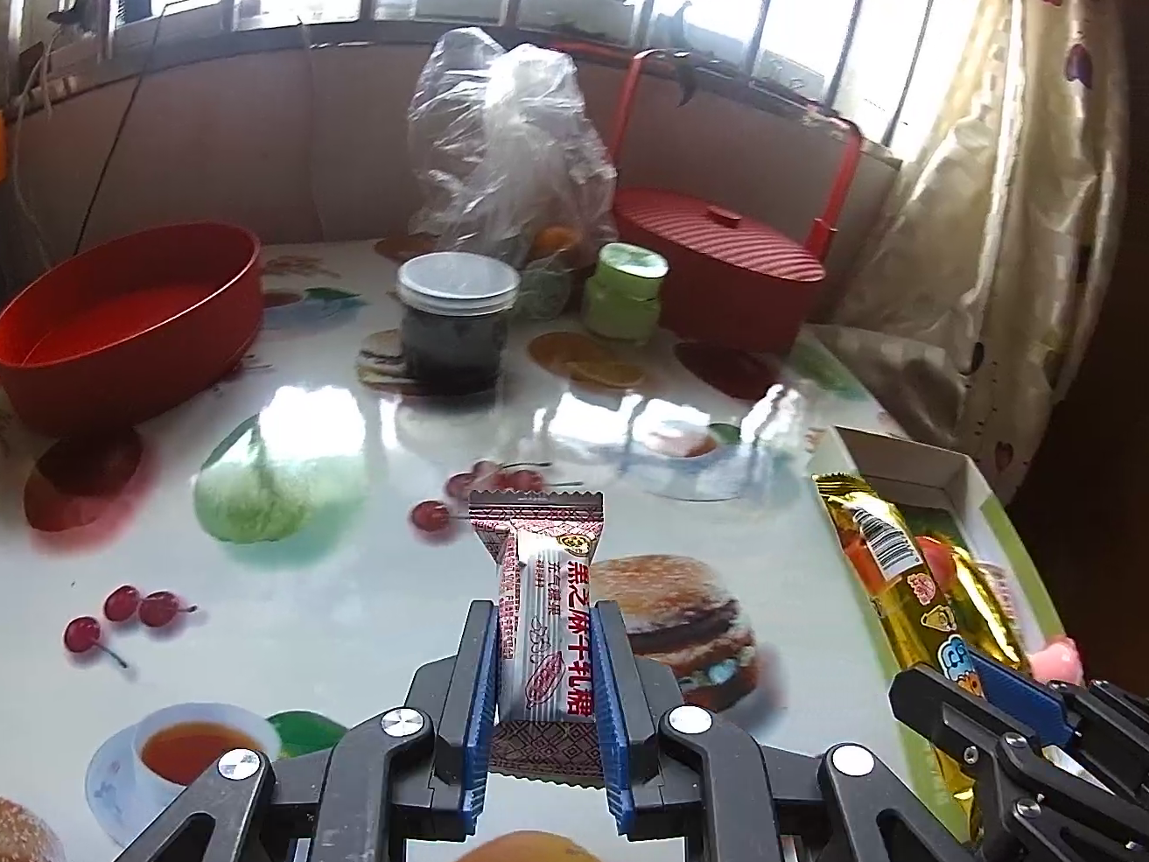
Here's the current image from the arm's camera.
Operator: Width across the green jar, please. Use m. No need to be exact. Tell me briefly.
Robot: The width of the green jar is 0.05 m.
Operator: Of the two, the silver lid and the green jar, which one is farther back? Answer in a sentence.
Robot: Of the silver lid and the green jar, the camera is farther from the green jar.
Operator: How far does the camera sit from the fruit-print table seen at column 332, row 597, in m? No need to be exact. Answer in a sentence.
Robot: Measured from the camera, the fruit-print table is 0.20 m away.
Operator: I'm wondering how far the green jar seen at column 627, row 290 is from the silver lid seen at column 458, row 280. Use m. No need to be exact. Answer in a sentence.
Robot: Measured in 3D, the distance from the silver lid to the green jar is 0.12 m.
